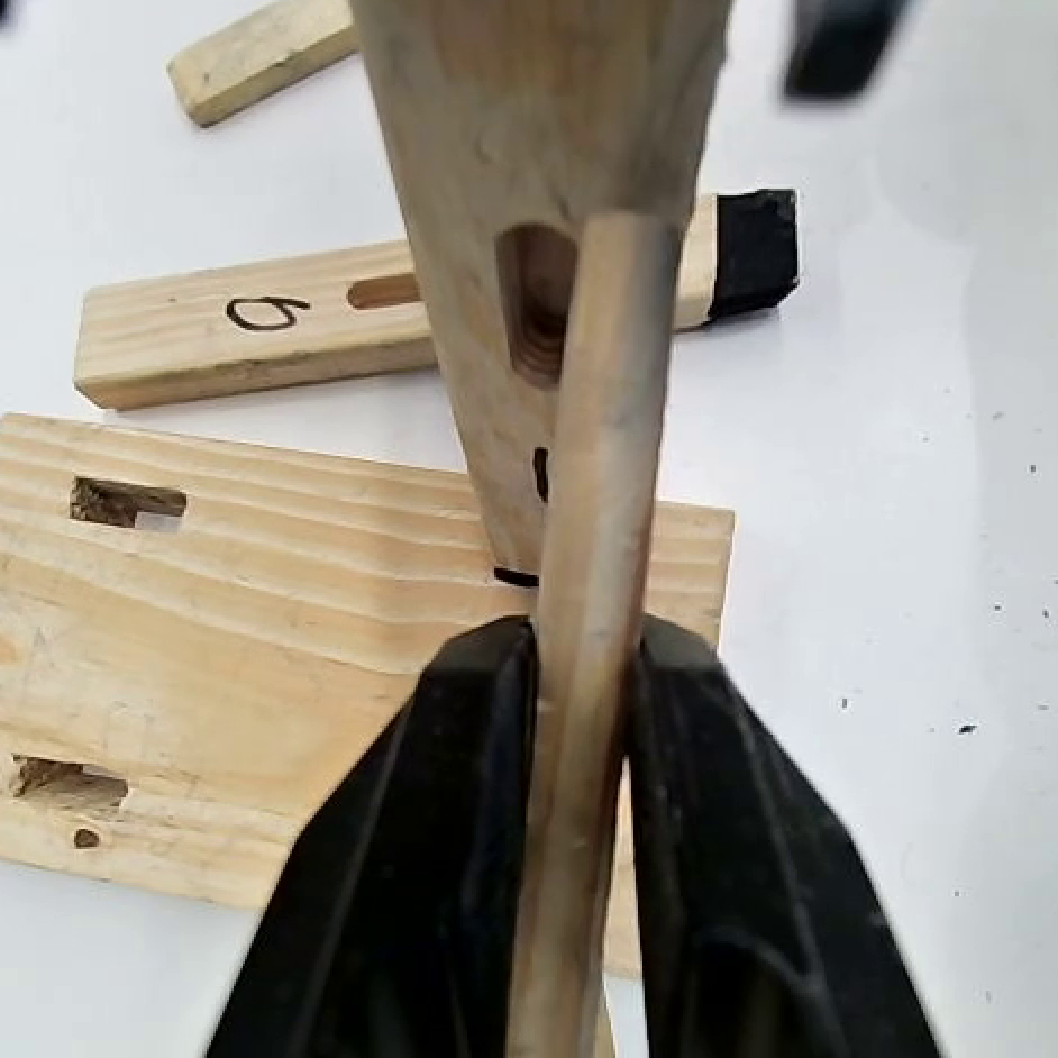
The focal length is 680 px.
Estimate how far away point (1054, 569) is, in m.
0.211
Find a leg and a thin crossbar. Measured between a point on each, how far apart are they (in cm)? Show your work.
Leg: at (497, 115), depth ≈ 7.0 cm
Thin crossbar: at (596, 430), depth ≈ 8.1 cm
Difference across the image ≈ 3.2 cm
Depth difference = 8.1 - 7.0 = 1.1 cm
Straight-line distance = √(difference across the image² + depth difference²) = √(3.2² + 1.1²) = 3.4 cm
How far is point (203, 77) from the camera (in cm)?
23.3
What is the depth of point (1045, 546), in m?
0.212
